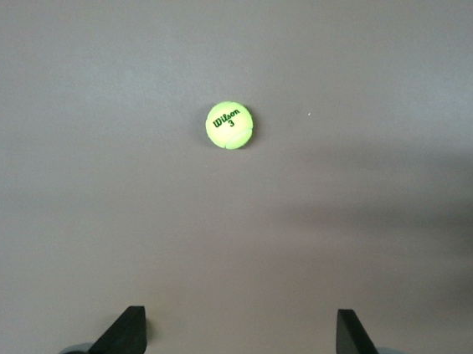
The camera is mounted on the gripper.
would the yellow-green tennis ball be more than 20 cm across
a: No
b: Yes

a

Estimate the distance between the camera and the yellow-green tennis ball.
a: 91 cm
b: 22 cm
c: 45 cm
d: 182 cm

c

